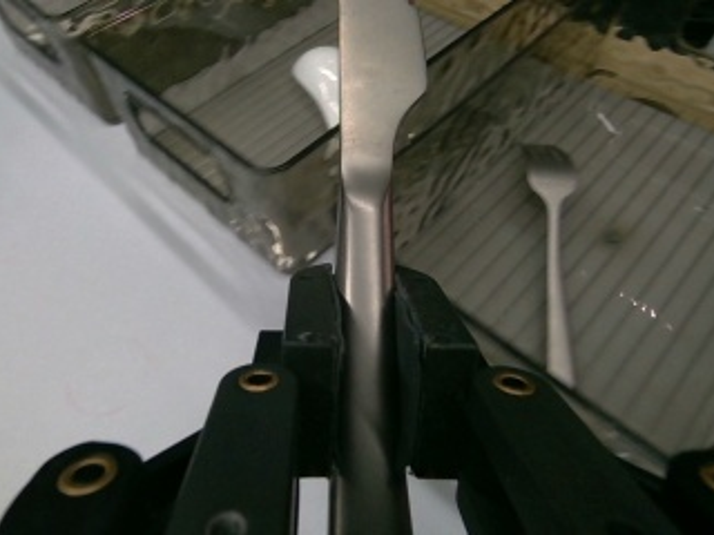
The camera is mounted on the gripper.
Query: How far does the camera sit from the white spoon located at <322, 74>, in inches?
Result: Around 12.3 in.
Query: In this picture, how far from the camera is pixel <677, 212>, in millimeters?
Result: Estimated at 270 mm.
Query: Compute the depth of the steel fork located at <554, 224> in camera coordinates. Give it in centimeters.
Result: Its depth is about 25.7 cm.
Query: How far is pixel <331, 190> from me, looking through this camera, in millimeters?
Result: Roughly 221 mm from the viewpoint.
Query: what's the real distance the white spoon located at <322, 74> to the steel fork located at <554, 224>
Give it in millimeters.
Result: approx 169 mm
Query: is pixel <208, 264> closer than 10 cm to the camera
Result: No.
